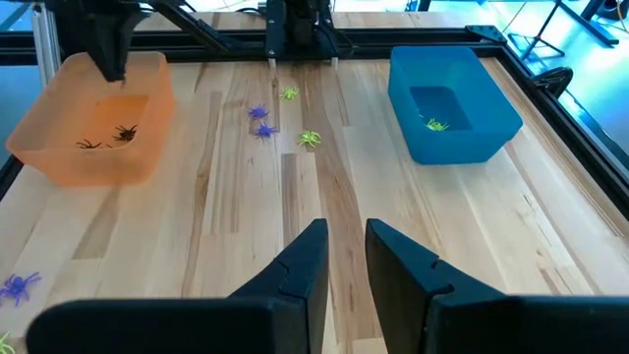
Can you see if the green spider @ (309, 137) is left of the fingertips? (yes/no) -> Yes.
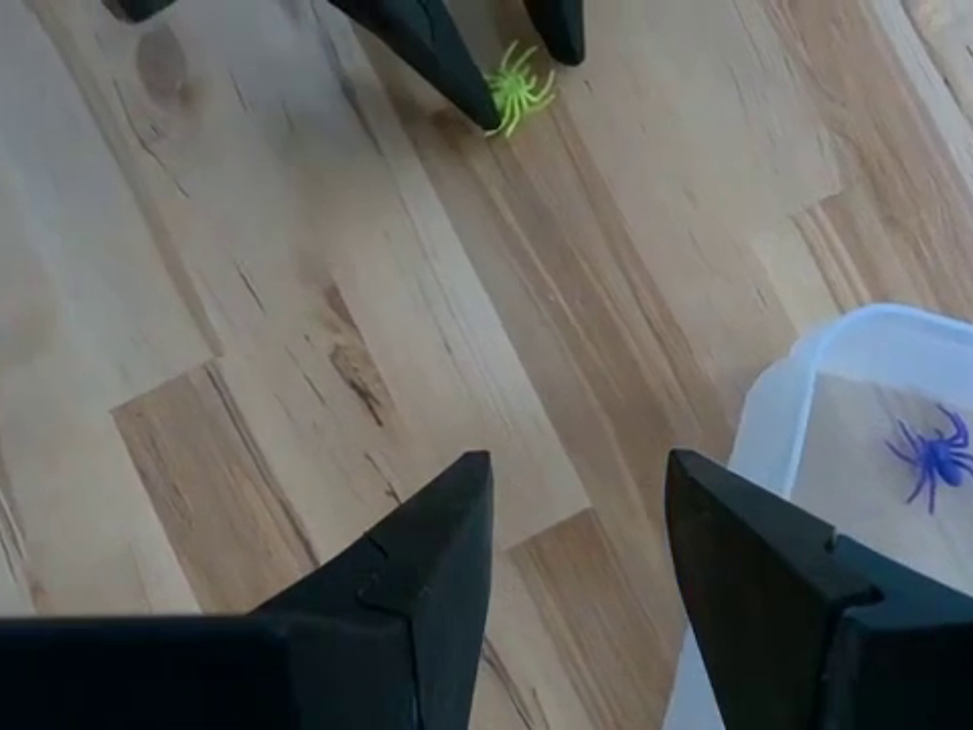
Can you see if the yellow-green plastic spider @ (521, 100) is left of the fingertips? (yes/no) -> Yes.
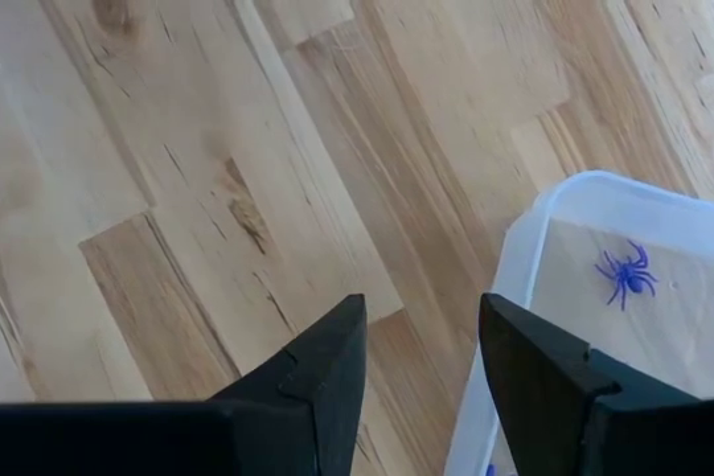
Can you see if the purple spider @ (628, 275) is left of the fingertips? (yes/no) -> No.
